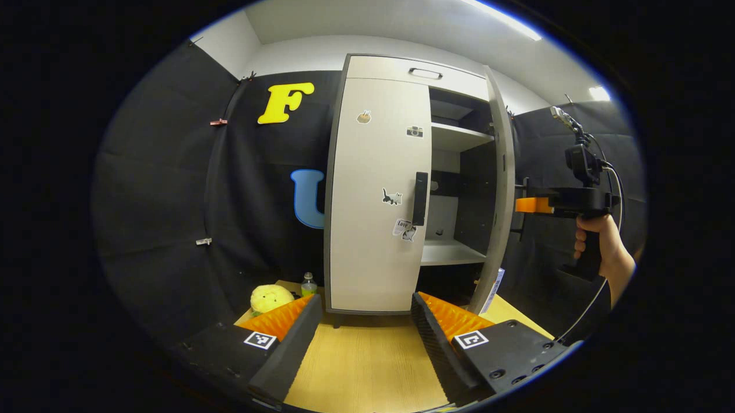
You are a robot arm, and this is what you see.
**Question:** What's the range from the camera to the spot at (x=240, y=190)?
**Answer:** I'd say 82.3 cm.

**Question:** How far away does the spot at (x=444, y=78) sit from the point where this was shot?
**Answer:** Roughly 44.6 cm from the viewpoint.

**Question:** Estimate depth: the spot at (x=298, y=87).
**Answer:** I'd estimate 80.1 cm.

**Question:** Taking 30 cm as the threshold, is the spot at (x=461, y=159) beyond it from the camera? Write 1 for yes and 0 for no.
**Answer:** 1

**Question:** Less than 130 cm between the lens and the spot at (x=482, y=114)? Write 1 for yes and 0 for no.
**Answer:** 1

